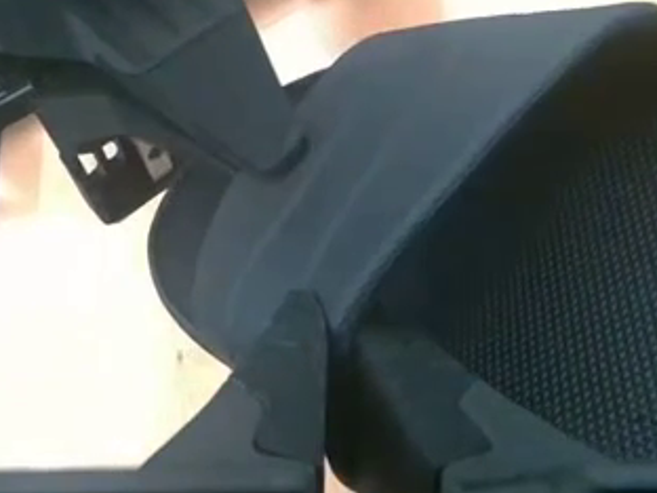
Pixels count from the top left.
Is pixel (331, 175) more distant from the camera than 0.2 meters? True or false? False
